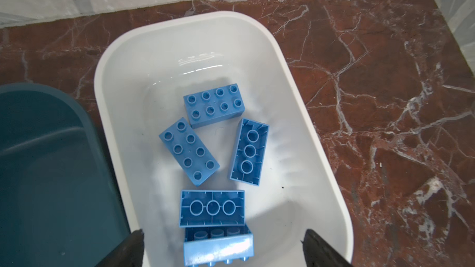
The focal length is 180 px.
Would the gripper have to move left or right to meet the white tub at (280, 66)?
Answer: Right
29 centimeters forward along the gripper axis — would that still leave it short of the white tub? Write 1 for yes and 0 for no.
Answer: 0
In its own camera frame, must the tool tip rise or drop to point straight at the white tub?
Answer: Up
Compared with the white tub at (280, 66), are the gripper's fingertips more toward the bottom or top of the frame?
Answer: Bottom
